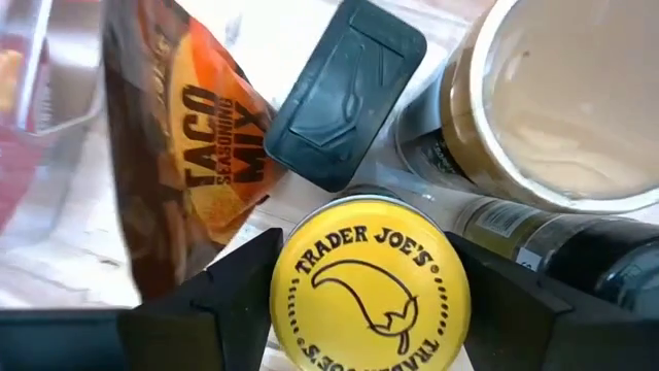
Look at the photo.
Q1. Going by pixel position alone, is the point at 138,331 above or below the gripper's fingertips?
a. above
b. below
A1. b. below

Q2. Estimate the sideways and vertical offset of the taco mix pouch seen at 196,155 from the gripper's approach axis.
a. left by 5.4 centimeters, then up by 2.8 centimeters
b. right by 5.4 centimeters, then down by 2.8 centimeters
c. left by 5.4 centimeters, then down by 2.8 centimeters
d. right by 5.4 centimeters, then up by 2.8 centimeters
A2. a. left by 5.4 centimeters, then up by 2.8 centimeters

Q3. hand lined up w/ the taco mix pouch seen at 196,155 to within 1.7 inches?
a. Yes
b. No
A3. b. No

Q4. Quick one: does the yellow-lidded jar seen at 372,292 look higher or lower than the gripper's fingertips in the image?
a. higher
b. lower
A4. b. lower

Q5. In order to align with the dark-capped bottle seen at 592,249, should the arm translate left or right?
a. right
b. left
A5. a. right

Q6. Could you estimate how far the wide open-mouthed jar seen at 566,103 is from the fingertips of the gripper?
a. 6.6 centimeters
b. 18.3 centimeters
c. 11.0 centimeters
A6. a. 6.6 centimeters

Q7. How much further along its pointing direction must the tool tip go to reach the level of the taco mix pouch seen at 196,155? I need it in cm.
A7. 0.9 centimeters

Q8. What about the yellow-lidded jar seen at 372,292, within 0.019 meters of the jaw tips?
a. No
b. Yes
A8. a. No

